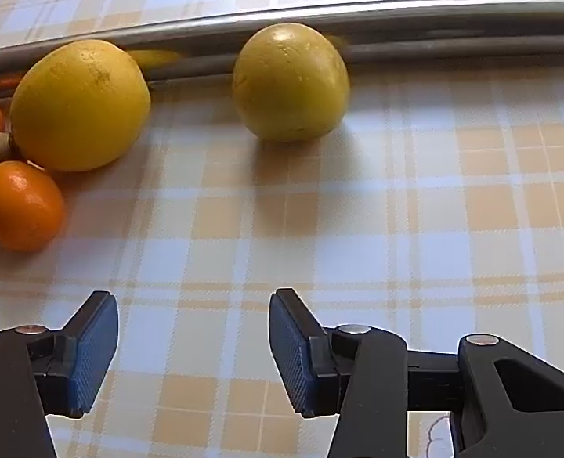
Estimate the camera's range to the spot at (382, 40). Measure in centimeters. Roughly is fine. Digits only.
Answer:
24
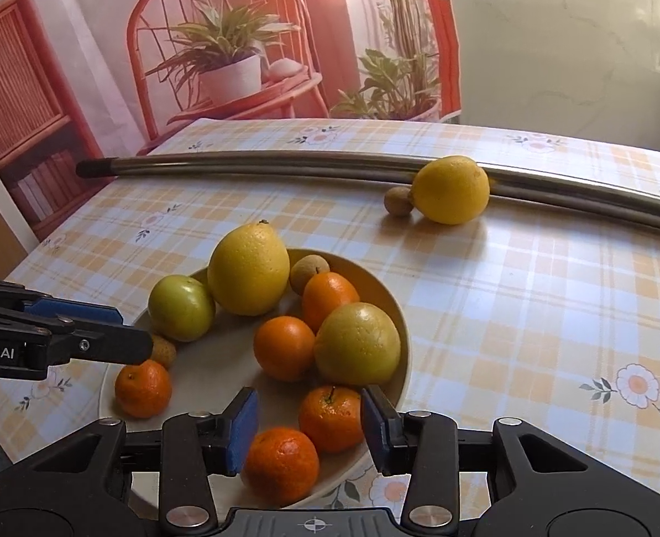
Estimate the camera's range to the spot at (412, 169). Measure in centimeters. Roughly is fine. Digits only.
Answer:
37
